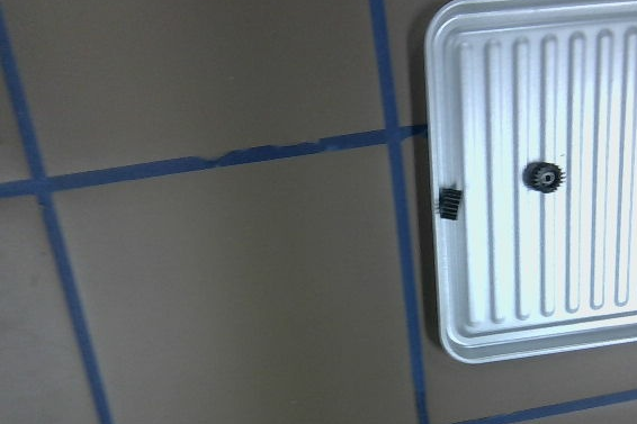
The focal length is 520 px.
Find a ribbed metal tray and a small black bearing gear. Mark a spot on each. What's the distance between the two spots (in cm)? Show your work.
Ribbed metal tray: at (586, 84), depth ~ 37.0 cm
Small black bearing gear: at (541, 177), depth ~ 37.4 cm
Gap in the image plane ~ 7.2 cm
Depth gap = 37.4 - 37.0 = 0.4 cm
Distance = sqrt(gap in the image plane**2 + depth gap**2) = sqrt(7.2**2 + 0.4**2) = 7.2 cm
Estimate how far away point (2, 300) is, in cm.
37.0
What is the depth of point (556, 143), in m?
0.378
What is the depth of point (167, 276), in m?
0.377
